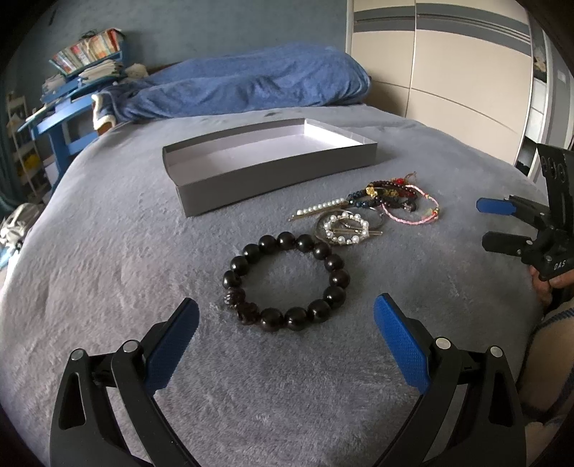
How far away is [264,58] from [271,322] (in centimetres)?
129.8

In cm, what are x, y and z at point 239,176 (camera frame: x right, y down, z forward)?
(-4.7, -6.0, 20.9)

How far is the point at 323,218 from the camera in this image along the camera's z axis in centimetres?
20.9

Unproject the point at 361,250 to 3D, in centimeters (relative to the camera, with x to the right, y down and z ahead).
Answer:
(6.1, 1.0, 17.5)

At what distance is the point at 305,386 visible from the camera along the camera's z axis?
0.10 meters

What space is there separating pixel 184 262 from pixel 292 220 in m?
0.10

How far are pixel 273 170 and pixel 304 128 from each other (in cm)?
25.8

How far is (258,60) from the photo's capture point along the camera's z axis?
0.90 meters

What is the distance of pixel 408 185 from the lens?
25.3 centimetres

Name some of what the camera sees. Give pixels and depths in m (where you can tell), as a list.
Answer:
- black bead bracelet (287, 280)
- pearl hairpin (318, 210): 0.214 m
- shallow grey box (273, 178): 0.234 m
- blue duvet (244, 86): 0.827 m
- pearl ring clip (346, 228)

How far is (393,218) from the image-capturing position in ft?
0.68

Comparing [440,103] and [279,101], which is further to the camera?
[440,103]

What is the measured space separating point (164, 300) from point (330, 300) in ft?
0.37

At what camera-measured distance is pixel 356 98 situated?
0.95m

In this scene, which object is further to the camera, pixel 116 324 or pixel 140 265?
pixel 140 265

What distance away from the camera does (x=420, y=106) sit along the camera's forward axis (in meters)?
1.14

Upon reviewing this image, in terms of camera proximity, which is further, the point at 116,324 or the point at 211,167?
the point at 211,167

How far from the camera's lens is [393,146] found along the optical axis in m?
0.42
